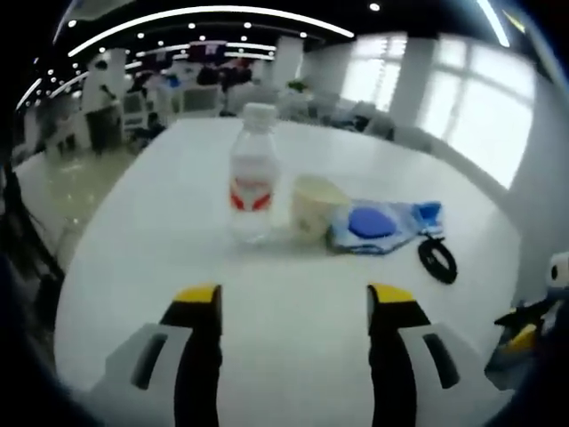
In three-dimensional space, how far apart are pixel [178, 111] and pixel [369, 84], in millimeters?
around 3397 mm
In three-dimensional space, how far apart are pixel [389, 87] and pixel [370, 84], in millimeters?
around 570 mm
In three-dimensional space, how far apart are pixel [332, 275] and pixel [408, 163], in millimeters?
around 865 mm
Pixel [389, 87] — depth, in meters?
around 2.489 m
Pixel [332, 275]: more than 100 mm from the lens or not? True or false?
true
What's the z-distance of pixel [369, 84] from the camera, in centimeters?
around 293.9 cm
